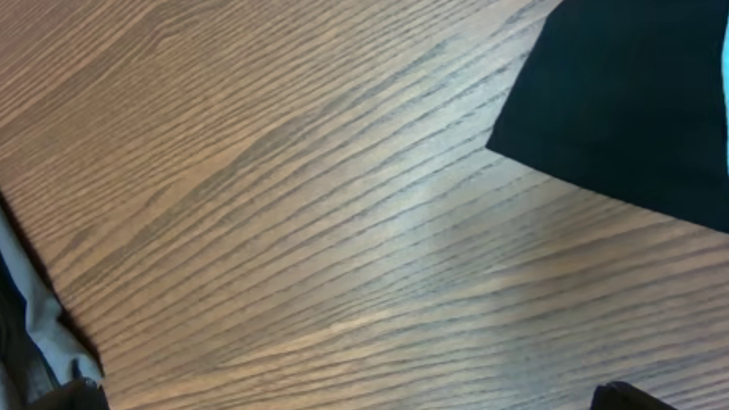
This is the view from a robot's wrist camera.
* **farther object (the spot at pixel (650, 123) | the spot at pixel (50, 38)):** the spot at pixel (50, 38)
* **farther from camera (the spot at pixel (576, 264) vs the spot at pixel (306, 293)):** the spot at pixel (306, 293)
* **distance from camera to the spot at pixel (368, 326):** 30cm
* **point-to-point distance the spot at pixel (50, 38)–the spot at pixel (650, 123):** 37cm
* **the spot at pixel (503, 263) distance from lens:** 27cm
